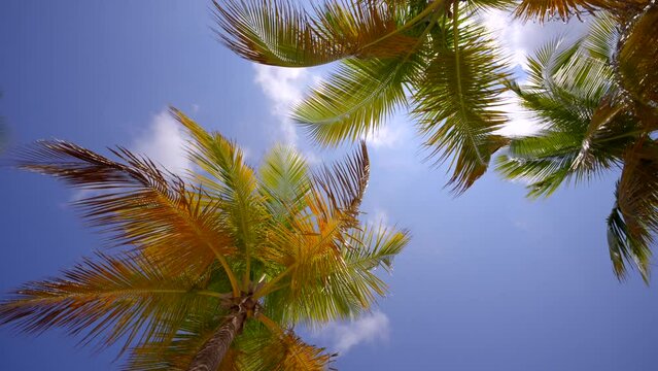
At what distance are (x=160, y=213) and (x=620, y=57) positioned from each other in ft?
20.3

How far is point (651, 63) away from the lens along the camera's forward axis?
5.84m

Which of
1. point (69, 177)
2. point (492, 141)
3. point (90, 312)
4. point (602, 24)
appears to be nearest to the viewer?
point (69, 177)

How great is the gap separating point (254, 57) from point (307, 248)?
103 inches

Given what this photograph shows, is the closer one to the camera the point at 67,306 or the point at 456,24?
the point at 67,306

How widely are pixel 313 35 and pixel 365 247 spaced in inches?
143

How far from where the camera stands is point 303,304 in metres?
7.67

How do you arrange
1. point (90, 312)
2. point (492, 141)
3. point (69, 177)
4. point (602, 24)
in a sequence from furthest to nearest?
point (602, 24), point (492, 141), point (90, 312), point (69, 177)

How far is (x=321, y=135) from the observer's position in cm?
826

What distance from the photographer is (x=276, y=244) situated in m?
6.69

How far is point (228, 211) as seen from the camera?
22.9ft

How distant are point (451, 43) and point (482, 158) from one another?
6.74 ft

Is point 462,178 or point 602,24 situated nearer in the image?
point 462,178

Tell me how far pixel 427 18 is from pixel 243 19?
114 inches

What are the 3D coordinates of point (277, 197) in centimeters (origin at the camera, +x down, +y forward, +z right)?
(21, 849, -93)

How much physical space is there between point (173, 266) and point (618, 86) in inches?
255

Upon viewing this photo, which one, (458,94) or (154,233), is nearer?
(154,233)

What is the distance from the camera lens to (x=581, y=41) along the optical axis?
9.30 metres

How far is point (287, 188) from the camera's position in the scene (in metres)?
8.62

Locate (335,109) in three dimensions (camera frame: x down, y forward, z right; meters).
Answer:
(-1.30, 8.05, 0.11)

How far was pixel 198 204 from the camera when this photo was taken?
5828 mm

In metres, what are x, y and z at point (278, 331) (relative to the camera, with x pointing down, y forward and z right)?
(2.12, 6.84, -0.73)

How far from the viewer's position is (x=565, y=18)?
5.69 m
